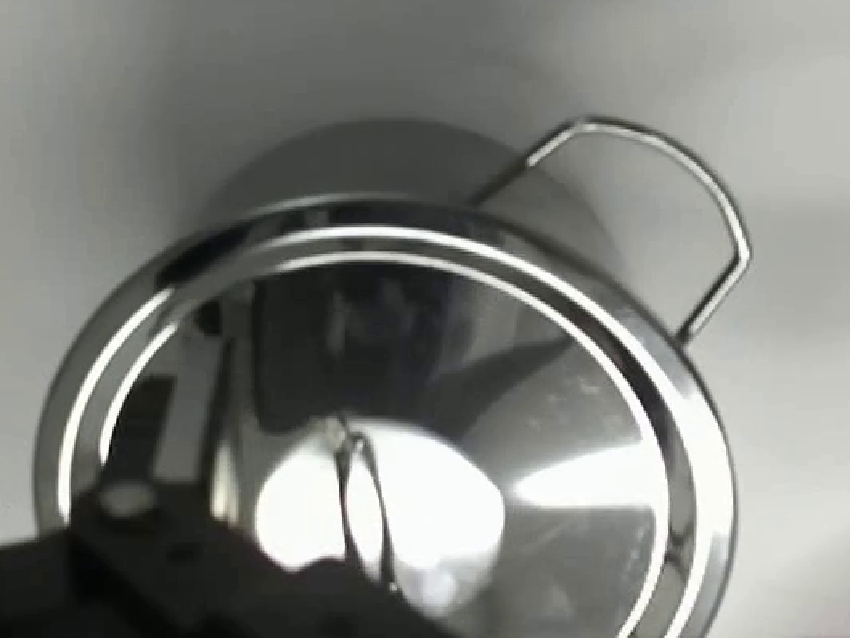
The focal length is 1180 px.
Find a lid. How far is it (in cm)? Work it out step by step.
Location: (371, 365)
Edges: (95, 318), (731, 506)
Size in pixels = sqrt((731 - 95)^2 + (506 - 318)^2) = 663 px
Physical size ≈ 9.0 cm
Distance = focal length * physical size / size in pixels = 1180 * 9.0 / 663 = 16.0 cm
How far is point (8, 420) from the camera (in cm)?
25.0
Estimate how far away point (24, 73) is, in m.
0.222
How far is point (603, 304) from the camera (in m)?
0.153
